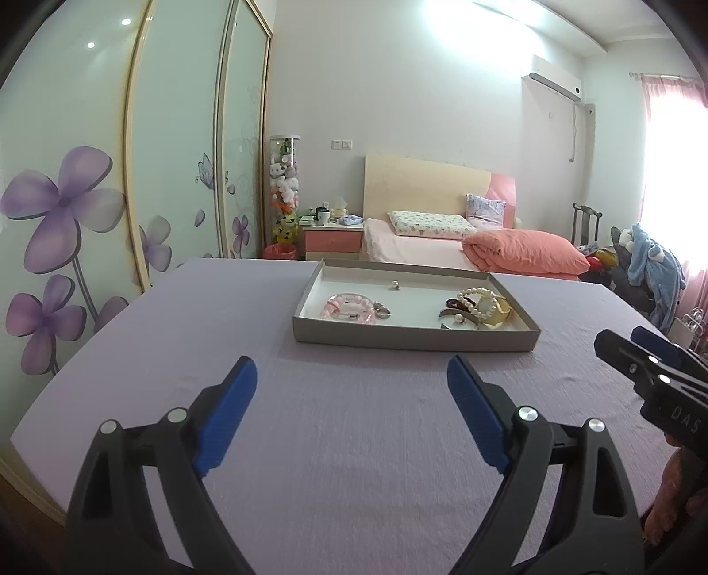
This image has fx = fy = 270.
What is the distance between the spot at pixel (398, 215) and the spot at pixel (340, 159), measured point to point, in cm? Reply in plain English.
The spot at pixel (398, 215) and the spot at pixel (340, 159) sit about 70 centimeters from each other.
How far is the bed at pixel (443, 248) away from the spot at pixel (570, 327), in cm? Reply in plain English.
The actual distance between the bed at pixel (443, 248) and the spot at pixel (570, 327) is close to 143 centimeters.
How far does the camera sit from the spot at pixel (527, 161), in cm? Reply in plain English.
As far as I can tell, the spot at pixel (527, 161) is 212 centimeters from the camera.
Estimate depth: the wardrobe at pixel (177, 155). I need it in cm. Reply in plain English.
The z-distance from the camera to the wardrobe at pixel (177, 155) is 92 centimeters.
